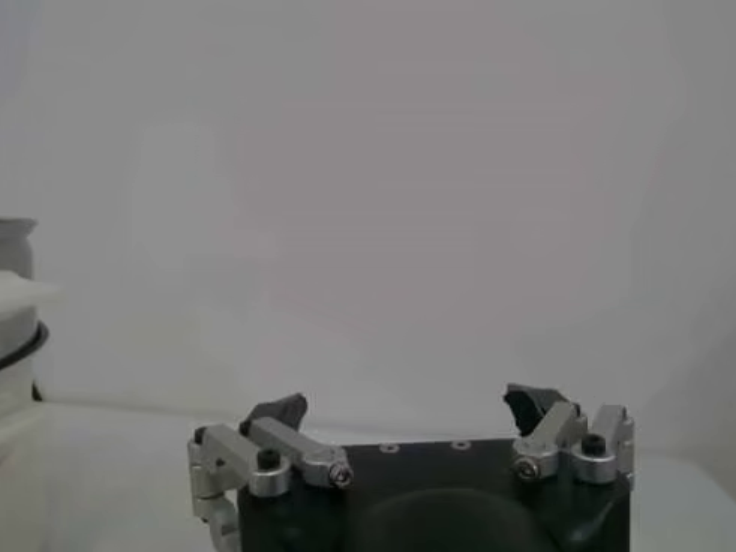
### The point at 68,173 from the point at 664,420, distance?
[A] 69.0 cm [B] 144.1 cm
[A] 69.0 cm

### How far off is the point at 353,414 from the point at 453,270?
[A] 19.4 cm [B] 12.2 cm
[A] 19.4 cm

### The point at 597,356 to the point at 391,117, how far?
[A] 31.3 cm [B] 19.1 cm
[A] 31.3 cm

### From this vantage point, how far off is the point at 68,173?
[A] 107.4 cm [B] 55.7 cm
[B] 55.7 cm

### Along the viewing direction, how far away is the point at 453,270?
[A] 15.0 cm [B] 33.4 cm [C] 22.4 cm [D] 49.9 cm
[D] 49.9 cm

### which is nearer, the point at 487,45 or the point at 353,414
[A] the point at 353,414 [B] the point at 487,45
[B] the point at 487,45

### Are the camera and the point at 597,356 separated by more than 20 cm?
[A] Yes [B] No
[A] Yes

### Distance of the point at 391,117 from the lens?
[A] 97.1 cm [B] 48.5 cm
[B] 48.5 cm

